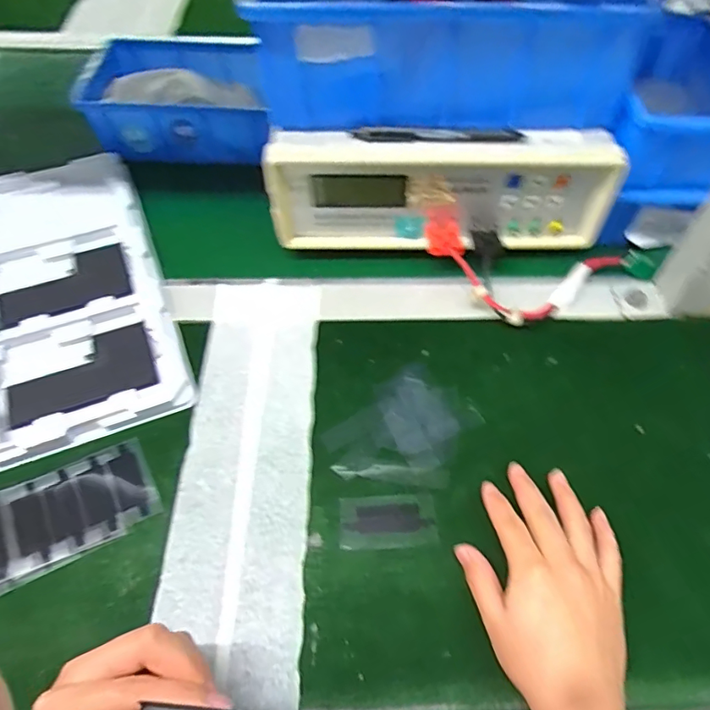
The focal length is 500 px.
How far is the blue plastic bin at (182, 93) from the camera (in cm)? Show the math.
Opposite edges: (70, 99), (263, 102)
Physical size ~ 21.1 cm
Size in pixels = sqrt((263 - 70)**2 + (102 - 99)**2) = 193 px
Depth = focal length * physical size / size in pixels = 500 * 21.1 / 193 = 54.7 cm
